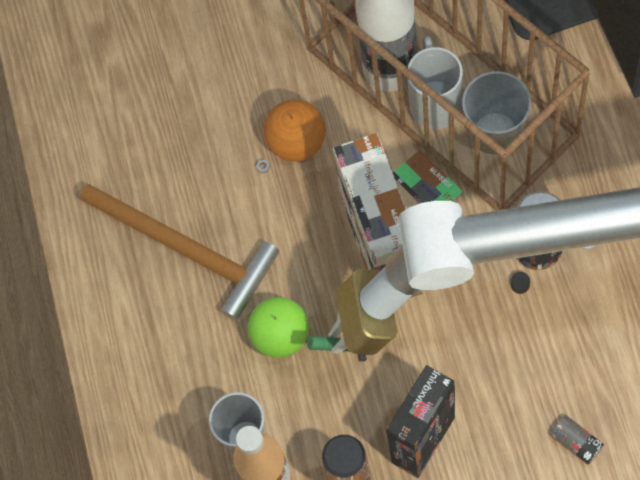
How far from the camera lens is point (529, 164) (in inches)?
88.70

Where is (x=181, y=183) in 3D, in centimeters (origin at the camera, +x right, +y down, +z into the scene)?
(-19.0, -7.7, 237.3)

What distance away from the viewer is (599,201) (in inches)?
74.94

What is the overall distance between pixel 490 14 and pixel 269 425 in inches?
26.00

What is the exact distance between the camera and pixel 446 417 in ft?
7.075

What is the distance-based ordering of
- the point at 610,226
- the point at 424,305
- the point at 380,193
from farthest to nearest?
the point at 424,305 → the point at 380,193 → the point at 610,226

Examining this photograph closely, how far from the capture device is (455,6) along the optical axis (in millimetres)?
2333

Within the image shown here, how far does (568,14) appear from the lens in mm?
2407

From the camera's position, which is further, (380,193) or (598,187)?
(598,187)

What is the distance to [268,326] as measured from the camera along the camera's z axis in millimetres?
2216

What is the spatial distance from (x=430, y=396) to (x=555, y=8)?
25.54 inches

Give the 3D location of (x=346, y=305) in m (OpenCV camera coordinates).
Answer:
(0.032, 0.079, 2.084)

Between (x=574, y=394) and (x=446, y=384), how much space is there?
0.242 m

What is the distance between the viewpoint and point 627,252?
2.289 meters

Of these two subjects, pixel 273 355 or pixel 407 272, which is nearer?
pixel 407 272

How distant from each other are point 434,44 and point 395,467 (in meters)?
0.603

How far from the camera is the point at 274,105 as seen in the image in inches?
94.63
